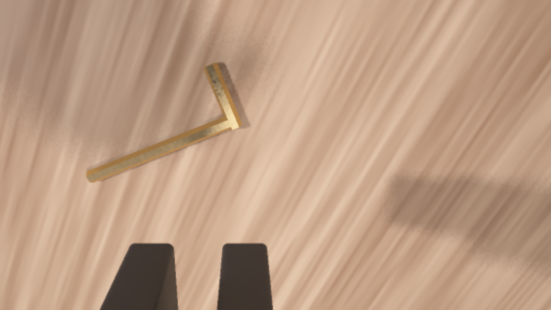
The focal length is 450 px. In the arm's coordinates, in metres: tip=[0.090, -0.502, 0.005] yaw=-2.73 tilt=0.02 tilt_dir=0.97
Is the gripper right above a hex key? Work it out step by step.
Hex key: at (182, 139)
Going straight down, the gripper lands at: (221, 162)
Gap right in the image ≈ -0.016 m
Gap up in the image ≈ 0.013 m
Image right, in the arm's axes = (cos(yaw), sin(yaw)) = (cos(-2.73), sin(-2.73)) = (-0.916, -0.400)
Image up, in the arm's axes = (-sin(yaw), cos(yaw)) = (0.400, -0.916)
Move = gap right × image right + gap up × image up = -0.016 × (-0.916, -0.400) + 0.013 × (0.400, -0.916) = (0.020, -0.006) m
New position = tip + move = (0.090, -0.502) + (0.020, -0.006) = (0.110, -0.508) m
Distance to move = √(0.020² + (-0.006)²) = 0.021 m
Lined up (within 0.02 m)? 0.021 ≥ 0.02, so no
